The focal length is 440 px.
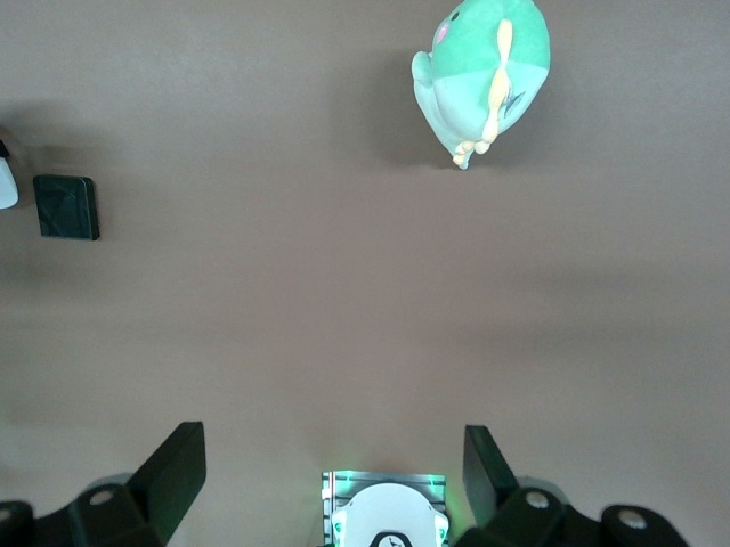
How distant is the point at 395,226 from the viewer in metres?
0.585

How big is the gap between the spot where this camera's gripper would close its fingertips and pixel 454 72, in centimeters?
33.0

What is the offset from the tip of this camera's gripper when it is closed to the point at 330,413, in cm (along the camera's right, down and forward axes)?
(-4.6, 14.9, 50.4)

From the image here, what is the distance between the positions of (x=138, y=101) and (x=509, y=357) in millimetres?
601

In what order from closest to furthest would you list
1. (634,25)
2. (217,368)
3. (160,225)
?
(634,25), (160,225), (217,368)

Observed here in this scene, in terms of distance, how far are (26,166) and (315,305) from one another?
42.9 cm

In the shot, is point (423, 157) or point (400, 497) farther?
point (400, 497)

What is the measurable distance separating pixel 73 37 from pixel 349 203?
0.394 m

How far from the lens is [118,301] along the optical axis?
24.93 inches

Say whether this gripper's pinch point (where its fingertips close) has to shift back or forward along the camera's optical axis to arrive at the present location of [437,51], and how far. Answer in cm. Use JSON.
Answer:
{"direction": "forward", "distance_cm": 23.0}

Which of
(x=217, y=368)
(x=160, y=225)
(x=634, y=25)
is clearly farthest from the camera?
(x=217, y=368)

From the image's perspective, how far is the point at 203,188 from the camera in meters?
0.582

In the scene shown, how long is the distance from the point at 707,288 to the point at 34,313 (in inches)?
37.44

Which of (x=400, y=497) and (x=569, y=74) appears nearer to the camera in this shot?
(x=569, y=74)

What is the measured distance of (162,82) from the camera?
0.548m

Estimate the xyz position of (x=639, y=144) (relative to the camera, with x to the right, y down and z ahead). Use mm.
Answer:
(335, -162, 541)

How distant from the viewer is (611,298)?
0.597 m

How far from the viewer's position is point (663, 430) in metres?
0.649

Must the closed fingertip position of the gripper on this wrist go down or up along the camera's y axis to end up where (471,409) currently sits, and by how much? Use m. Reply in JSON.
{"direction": "down", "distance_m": 0.140}

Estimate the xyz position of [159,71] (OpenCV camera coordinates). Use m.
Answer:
(-0.260, -0.254, 0.544)

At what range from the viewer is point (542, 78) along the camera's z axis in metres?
0.377

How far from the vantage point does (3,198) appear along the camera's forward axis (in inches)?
22.20

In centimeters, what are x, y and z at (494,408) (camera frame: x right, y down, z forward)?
(18.8, 19.8, 65.3)

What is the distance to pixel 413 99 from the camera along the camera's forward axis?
0.539m

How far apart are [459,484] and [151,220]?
1.987ft

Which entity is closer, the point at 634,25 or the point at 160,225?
the point at 634,25

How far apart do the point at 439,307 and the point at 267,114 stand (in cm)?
33.9
